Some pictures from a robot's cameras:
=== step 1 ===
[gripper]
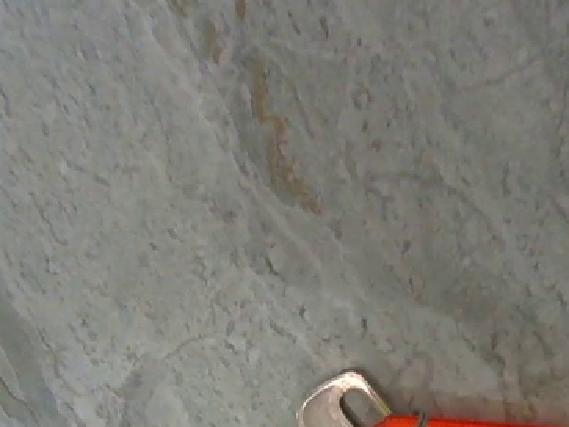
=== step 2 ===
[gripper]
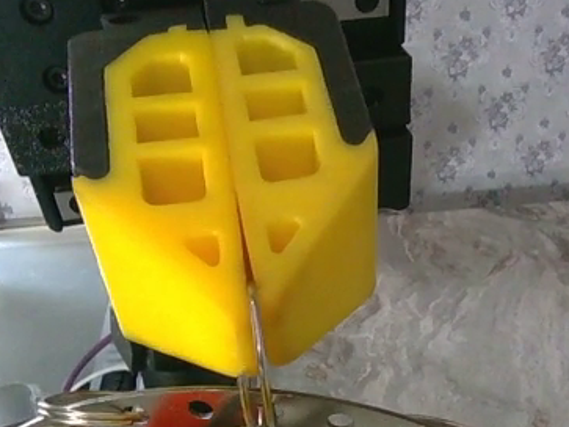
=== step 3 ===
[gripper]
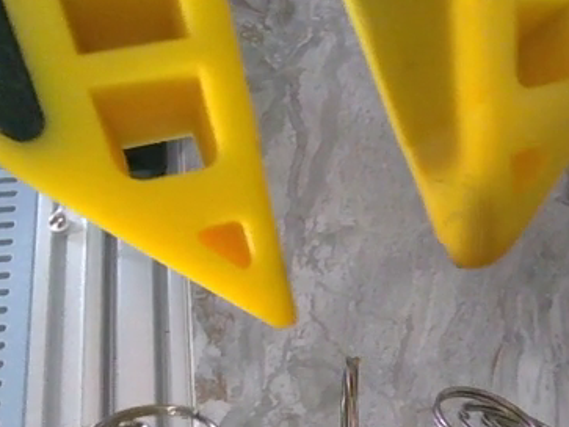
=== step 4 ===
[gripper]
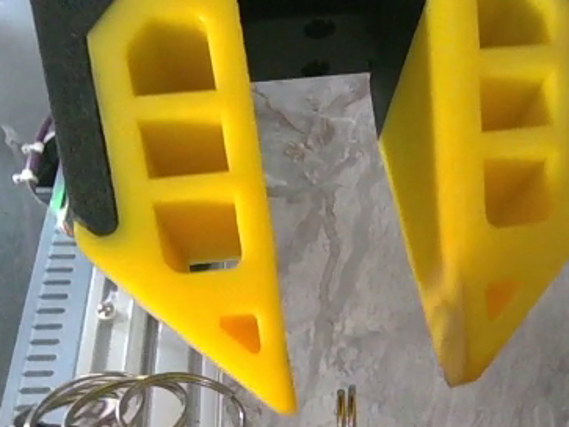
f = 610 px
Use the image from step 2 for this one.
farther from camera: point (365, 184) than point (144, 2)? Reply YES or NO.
NO

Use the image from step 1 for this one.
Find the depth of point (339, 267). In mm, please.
124

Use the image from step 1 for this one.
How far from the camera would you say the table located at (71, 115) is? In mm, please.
154

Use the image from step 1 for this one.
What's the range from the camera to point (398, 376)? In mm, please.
119

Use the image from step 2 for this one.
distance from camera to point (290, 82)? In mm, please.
112

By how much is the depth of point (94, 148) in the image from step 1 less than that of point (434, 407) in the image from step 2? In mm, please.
306

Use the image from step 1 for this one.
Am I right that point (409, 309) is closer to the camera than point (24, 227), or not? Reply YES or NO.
YES

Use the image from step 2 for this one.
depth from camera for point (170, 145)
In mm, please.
104

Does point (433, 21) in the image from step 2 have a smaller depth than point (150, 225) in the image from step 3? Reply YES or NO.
NO

